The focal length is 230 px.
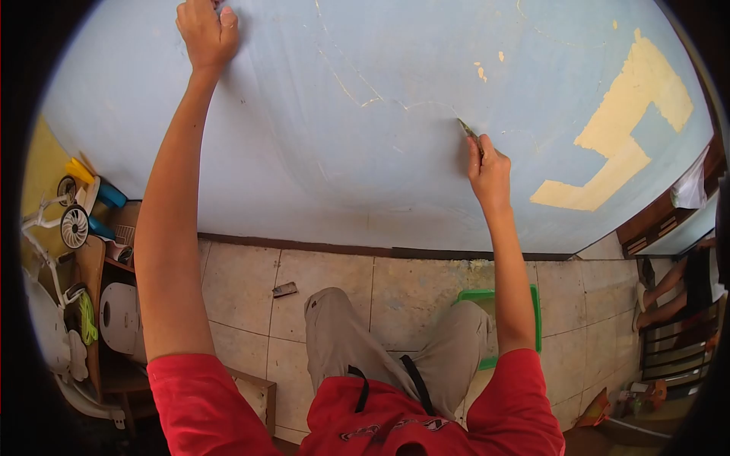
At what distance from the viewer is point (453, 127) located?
0.347 metres

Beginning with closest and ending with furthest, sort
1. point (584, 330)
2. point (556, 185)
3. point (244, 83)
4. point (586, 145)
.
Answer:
point (244, 83), point (586, 145), point (556, 185), point (584, 330)

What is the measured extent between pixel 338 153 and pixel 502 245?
34.1 cm

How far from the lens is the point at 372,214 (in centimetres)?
64.5

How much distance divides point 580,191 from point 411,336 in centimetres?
76.9

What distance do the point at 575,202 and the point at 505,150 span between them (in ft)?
1.206

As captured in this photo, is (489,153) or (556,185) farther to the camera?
(556,185)

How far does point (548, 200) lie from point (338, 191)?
21.96 inches

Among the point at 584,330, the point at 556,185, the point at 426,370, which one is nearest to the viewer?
the point at 556,185

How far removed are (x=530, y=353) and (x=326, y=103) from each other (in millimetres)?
505

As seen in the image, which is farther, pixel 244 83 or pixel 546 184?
pixel 546 184

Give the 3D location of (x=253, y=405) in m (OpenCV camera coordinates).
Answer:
(-0.508, 0.713, 0.644)

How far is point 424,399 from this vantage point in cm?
44.9

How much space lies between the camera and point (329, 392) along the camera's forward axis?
455 mm

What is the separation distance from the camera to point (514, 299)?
33.1 cm

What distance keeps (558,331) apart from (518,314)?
3.086 feet

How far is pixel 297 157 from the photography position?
1.437 feet

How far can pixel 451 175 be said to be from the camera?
46.4 centimetres

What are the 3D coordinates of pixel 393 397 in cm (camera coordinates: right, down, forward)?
(3.6, 39.5, 44.7)

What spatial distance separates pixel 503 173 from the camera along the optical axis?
316 millimetres

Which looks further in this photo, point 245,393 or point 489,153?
point 245,393

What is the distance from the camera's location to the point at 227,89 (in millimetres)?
276

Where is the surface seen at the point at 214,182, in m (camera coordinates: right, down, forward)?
(-0.453, -0.130, 0.524)
